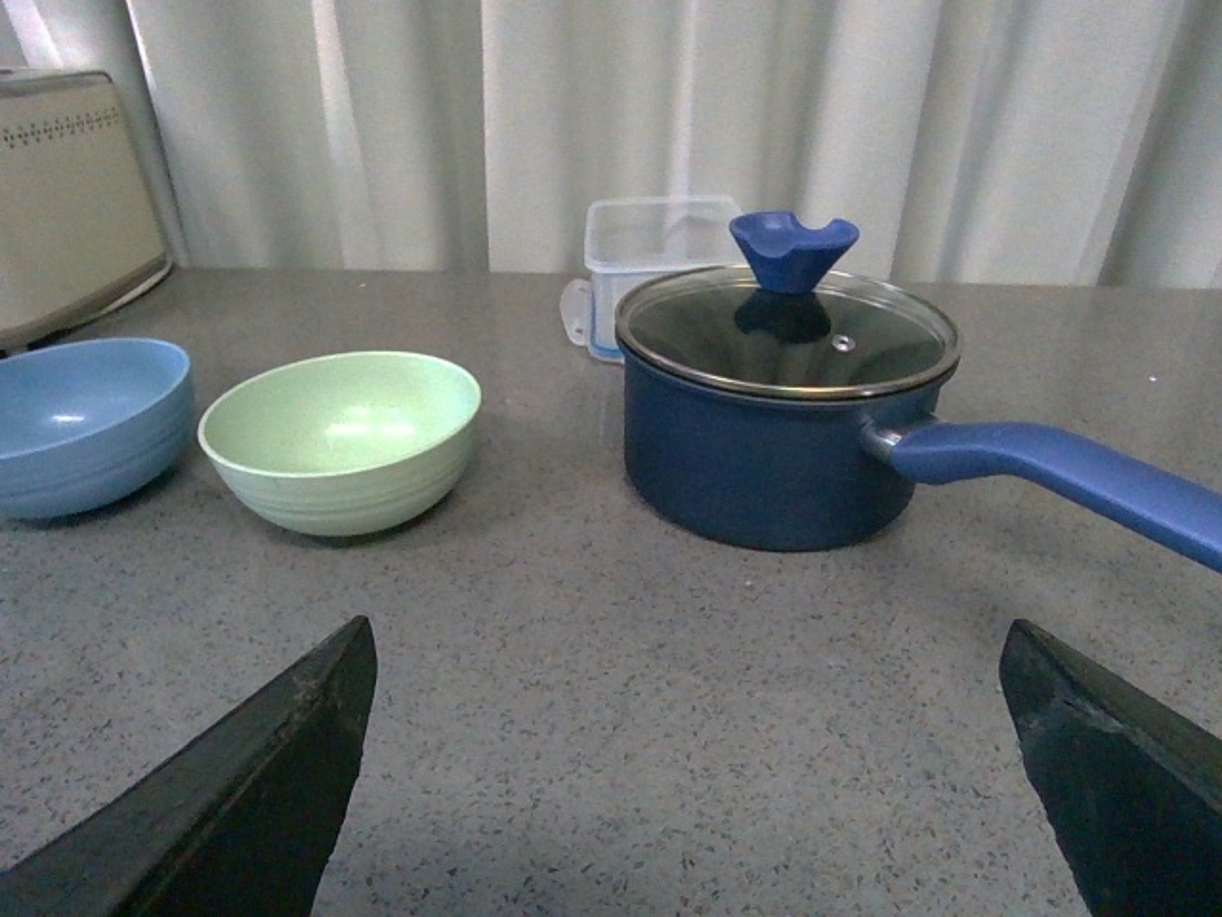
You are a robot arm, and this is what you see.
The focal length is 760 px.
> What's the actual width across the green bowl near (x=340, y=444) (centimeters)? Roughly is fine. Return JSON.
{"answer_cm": 13}
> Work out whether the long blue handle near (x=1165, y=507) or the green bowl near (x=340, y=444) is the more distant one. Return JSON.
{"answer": "green bowl"}
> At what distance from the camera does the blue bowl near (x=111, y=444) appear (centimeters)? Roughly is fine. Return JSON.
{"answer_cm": 36}
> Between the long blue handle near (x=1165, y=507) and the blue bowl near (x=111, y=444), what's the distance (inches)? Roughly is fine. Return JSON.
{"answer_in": 17}
